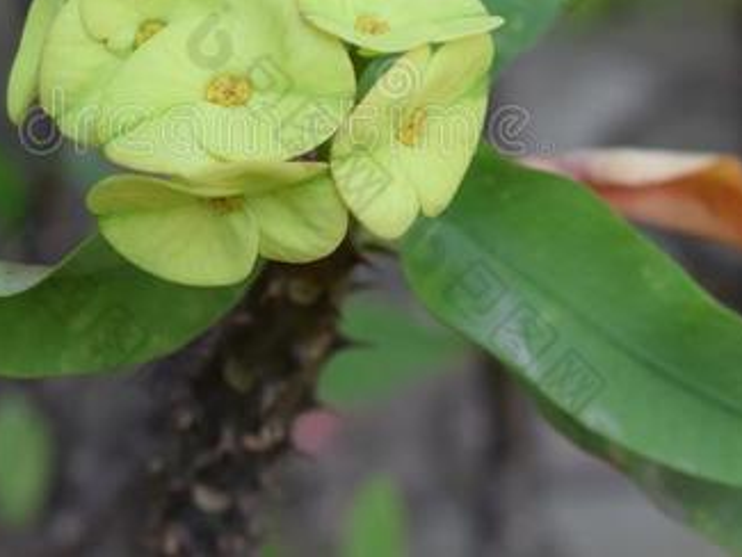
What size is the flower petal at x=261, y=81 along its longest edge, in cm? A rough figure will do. 3 centimetres
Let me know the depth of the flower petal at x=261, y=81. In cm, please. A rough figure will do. 35 centimetres
